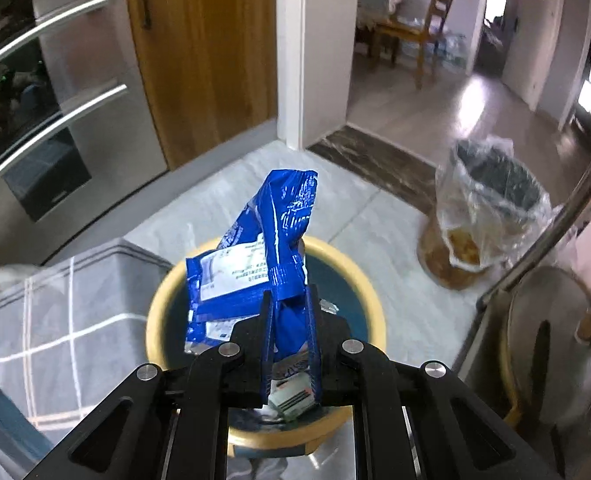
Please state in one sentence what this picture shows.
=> A black gripper holds a crumpled blue and white packet above a round, yellow-rimmed container on a kitchen floor.
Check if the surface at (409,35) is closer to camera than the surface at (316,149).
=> No
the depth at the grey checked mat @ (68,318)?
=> 0.279 metres
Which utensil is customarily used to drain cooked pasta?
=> A colander
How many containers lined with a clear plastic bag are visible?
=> One
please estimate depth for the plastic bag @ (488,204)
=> 0.359 metres
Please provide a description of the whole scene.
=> The view looks down at a grey tiled kitchen floor, where a black gripper holds a blue and white packet over a round container with a yellow rim. A stainless steel oven, a wooden cabinet and a grey checked cloth are on the left, while a bin with a clear plastic liner stands on the right. Beyond a doorway, a wooden chair can be seen in another room.
